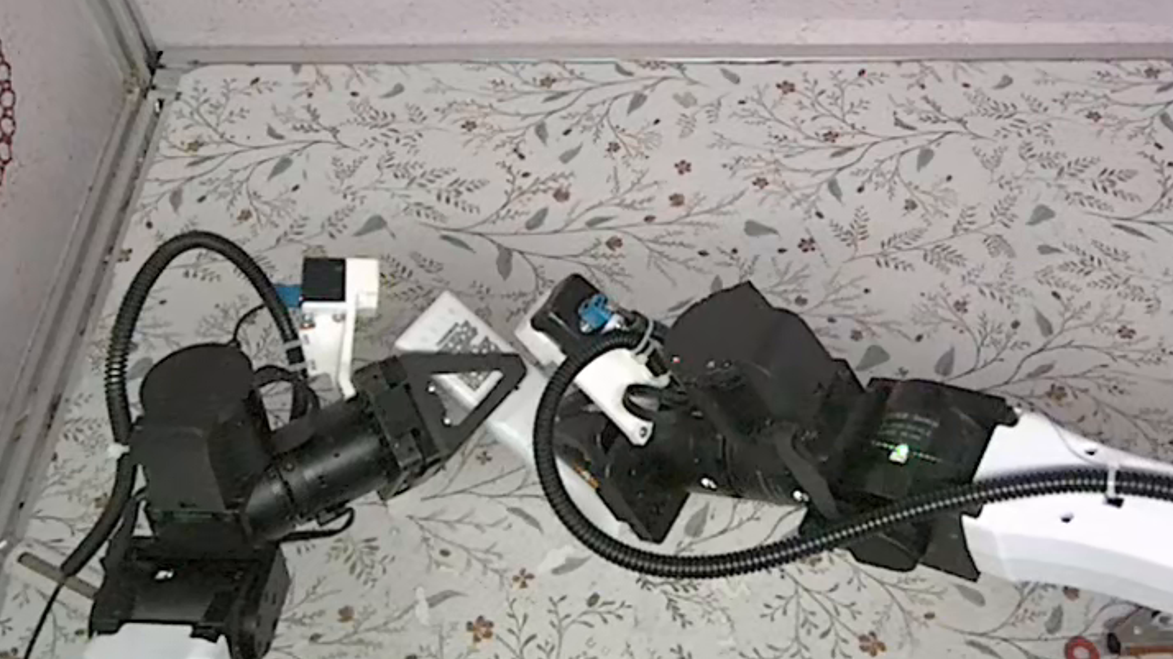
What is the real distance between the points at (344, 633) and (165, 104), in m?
0.598
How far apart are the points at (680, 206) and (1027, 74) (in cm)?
39.2
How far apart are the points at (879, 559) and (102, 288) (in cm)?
79.6
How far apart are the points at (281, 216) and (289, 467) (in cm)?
47.6
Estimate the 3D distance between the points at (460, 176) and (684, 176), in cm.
20.9
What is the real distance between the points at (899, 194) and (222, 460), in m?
0.687
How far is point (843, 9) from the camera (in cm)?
125.3
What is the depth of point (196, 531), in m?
0.633
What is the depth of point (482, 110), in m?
1.192
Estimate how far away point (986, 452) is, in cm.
54.5
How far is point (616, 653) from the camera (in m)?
0.861
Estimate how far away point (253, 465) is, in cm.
64.6
